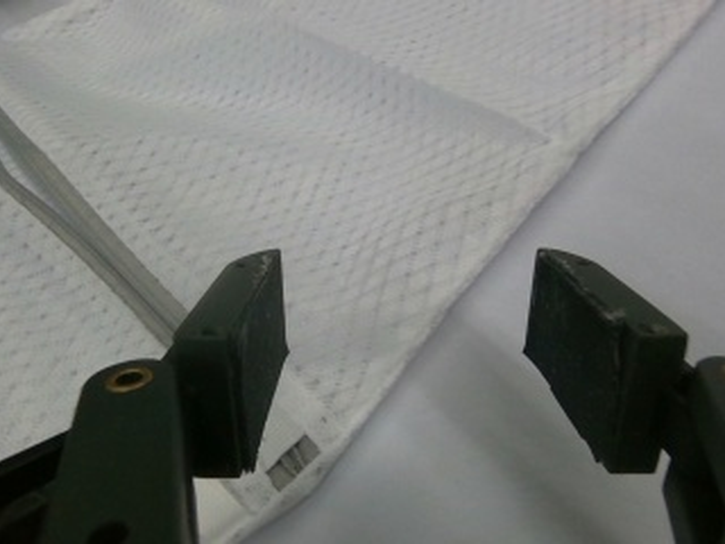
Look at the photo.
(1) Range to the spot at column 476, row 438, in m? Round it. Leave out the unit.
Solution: 0.12
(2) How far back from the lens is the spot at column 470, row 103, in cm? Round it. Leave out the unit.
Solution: 18
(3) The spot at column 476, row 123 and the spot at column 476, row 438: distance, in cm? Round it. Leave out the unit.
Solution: 11
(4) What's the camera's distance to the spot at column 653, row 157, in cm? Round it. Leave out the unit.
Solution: 15
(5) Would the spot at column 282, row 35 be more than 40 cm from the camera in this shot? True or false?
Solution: False
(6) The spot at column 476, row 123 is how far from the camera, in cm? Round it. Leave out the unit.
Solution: 18
